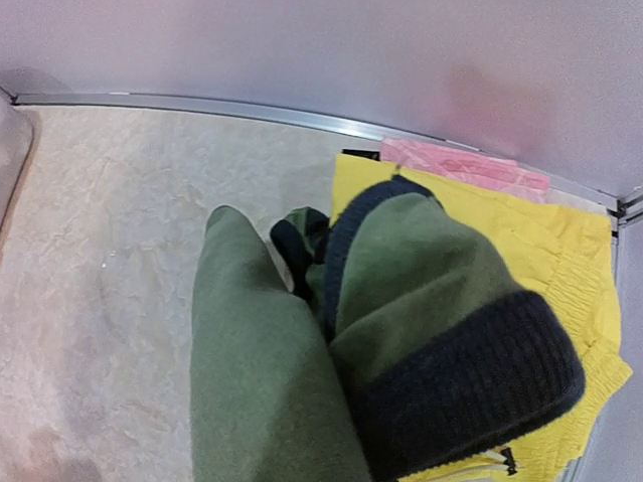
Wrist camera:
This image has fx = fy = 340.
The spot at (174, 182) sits 395 mm from the camera.
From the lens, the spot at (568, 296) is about 223 mm away.
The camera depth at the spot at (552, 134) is 301 mm.
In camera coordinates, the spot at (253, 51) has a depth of 321 mm.
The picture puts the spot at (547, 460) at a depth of 202 mm.
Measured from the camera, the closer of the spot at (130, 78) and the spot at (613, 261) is the spot at (613, 261).
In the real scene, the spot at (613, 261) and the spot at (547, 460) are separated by 299 mm, point to point.
